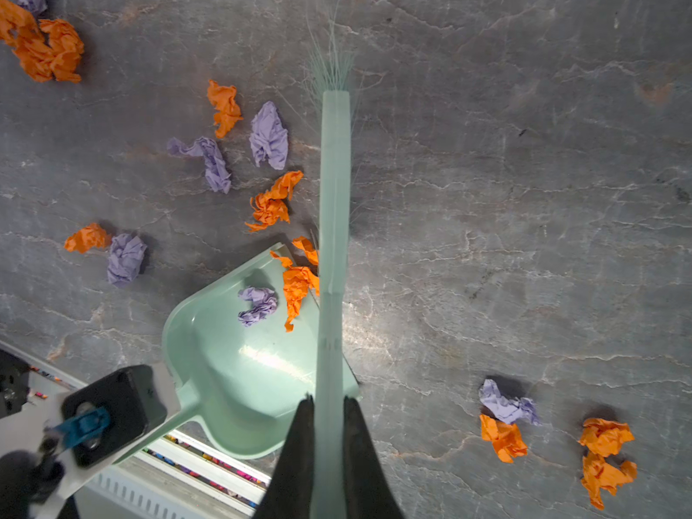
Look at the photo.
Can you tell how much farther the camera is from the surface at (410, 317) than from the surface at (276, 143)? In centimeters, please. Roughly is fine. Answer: 3cm
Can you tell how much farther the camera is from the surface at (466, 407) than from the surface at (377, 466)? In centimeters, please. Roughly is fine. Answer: 19cm
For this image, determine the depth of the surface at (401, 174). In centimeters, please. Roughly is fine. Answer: 22cm
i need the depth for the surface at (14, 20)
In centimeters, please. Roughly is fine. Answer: 21cm
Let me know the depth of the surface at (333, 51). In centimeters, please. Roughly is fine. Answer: 21cm
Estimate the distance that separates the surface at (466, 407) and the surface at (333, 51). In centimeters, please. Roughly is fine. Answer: 29cm
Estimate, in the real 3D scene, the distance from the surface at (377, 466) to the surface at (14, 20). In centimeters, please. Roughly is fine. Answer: 38cm
